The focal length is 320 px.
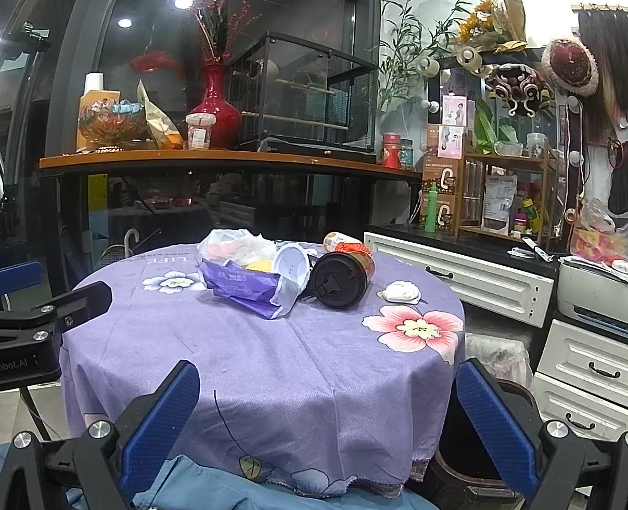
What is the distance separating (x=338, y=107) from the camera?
1650 millimetres

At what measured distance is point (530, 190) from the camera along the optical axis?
0.99m

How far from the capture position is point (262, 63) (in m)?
1.10

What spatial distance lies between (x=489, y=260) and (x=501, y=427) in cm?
94.4

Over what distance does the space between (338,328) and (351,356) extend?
0.248ft

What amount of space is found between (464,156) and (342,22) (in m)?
1.38

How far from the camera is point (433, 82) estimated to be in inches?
52.81

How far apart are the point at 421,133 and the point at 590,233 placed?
3.314ft

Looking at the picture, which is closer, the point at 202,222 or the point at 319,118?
the point at 319,118

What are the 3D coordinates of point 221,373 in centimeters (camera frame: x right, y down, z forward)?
(-9.6, 11.9, 30.2)

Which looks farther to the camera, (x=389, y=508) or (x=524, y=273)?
(x=524, y=273)

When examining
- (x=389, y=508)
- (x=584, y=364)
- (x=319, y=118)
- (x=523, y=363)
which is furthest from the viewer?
(x=319, y=118)

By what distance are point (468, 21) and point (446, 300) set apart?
4.343 ft

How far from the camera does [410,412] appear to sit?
306 millimetres

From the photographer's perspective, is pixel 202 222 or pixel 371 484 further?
pixel 202 222

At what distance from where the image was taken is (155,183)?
187.4cm

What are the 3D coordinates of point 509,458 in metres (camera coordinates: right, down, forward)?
(0.055, 0.057, 0.064)

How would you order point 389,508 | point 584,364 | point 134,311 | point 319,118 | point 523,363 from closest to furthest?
1. point 389,508
2. point 134,311
3. point 584,364
4. point 523,363
5. point 319,118

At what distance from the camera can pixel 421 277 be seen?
2.272ft

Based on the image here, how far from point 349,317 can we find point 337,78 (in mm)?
1526

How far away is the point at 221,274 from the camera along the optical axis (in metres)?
0.47

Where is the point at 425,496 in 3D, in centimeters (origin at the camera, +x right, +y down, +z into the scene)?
(16.7, 36.6, 36.3)

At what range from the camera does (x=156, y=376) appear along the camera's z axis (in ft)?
0.92
